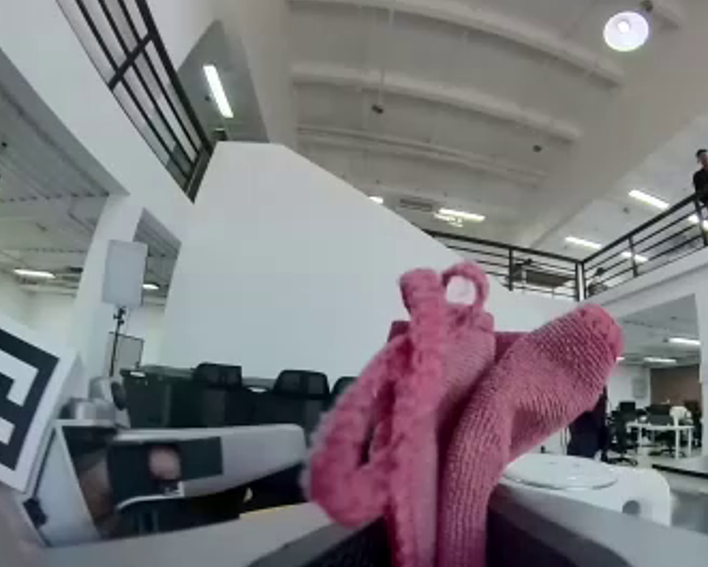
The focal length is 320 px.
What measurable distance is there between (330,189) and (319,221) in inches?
14.66

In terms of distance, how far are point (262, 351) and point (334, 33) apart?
421.5cm

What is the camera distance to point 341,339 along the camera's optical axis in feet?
9.197

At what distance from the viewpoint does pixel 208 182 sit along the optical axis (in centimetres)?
322.6

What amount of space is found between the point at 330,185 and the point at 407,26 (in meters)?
2.653

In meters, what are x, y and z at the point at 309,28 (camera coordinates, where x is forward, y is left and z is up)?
(4.048, 0.792, 3.494)

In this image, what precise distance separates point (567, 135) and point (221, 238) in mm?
5151

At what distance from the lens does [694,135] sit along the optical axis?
260.3 cm

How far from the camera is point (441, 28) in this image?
12.083 feet

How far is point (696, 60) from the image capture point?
2.111 m

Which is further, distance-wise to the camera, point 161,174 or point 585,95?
point 585,95

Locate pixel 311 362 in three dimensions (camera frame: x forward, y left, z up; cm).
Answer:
(273.0, 37.2, -65.6)

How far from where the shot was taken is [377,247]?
120.97 inches

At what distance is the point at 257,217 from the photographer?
3109mm

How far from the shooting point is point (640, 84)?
9.782 feet

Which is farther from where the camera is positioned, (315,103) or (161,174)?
(315,103)

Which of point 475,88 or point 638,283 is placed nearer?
point 638,283

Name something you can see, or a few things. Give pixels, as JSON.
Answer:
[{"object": "cloth", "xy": [460, 403]}]
